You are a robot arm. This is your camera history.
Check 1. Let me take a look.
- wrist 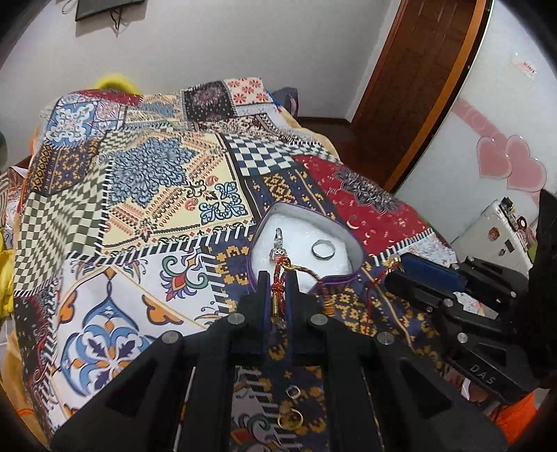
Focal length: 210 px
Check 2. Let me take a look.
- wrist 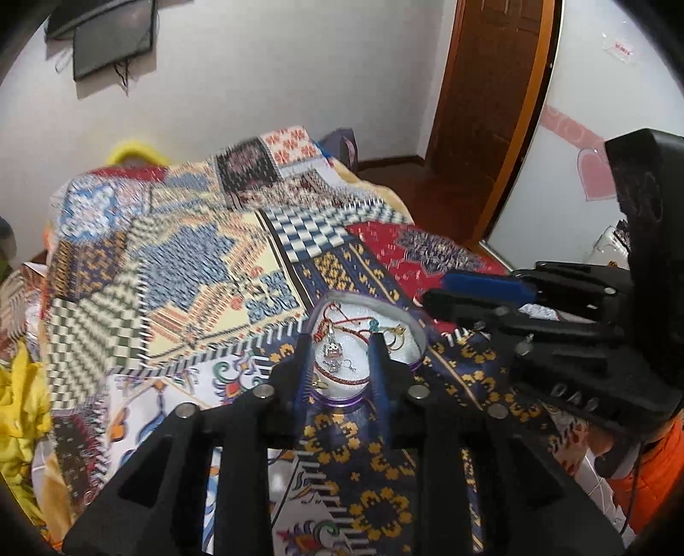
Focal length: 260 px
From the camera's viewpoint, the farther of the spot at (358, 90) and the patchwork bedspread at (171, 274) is the spot at (358, 90).
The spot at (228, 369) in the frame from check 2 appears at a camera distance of 202 millimeters.
